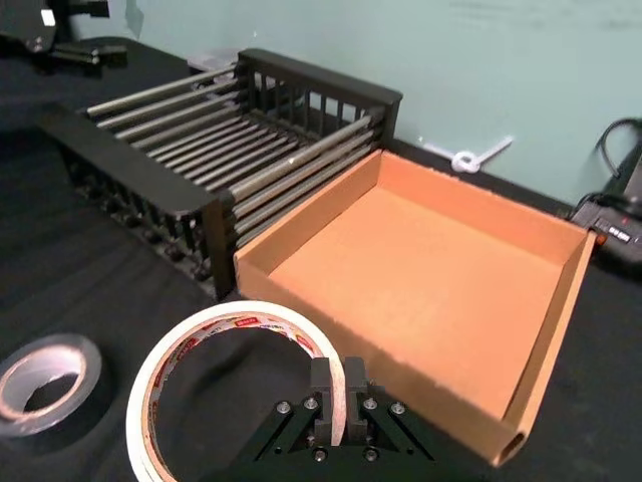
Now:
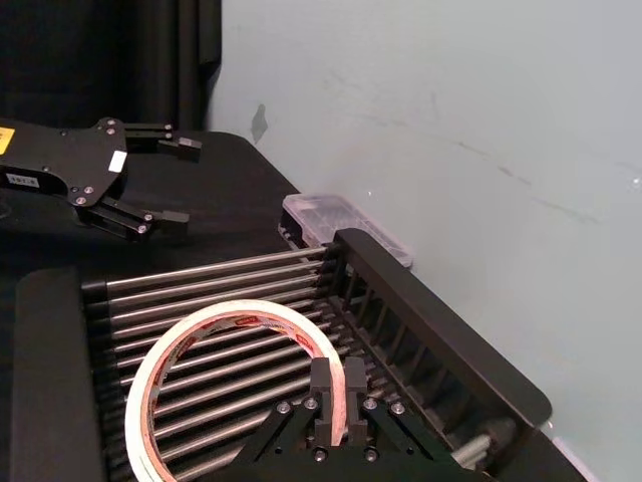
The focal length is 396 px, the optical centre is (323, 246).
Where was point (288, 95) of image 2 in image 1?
out of view
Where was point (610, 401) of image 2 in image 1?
[445, 99]
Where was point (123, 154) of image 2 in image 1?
[49, 11]
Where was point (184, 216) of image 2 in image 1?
[122, 47]
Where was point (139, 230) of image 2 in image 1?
[94, 62]
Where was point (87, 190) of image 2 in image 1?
[38, 40]
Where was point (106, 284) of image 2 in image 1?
[87, 111]
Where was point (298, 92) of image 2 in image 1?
out of view
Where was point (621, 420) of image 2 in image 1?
[453, 108]
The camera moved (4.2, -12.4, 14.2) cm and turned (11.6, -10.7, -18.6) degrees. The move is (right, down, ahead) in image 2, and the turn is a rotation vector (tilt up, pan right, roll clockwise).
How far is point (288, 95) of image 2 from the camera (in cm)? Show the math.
Match in image 1: out of view, so can't triangulate
Depth by eye ≈ 64.3 cm
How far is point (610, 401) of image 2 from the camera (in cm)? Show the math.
Match in image 1: (445, 99)
Lens distortion: small
Without the rotation = (445, 99) rotated by (-11.6, 10.7, 18.6) degrees = (554, 235)
Disparity in y = 235 - 401 = -166 px
Pixels from centre = 235 - 246 = -11 px
Depth = (focal length * move down - pixels from centre * move ahead) / disparity = (396 * (-12.4) - (-11) * 14.2) / (-166) = (-4910.4 - (-156.2)) / (-166) = -4754.2 / (-166) = 28.6 cm
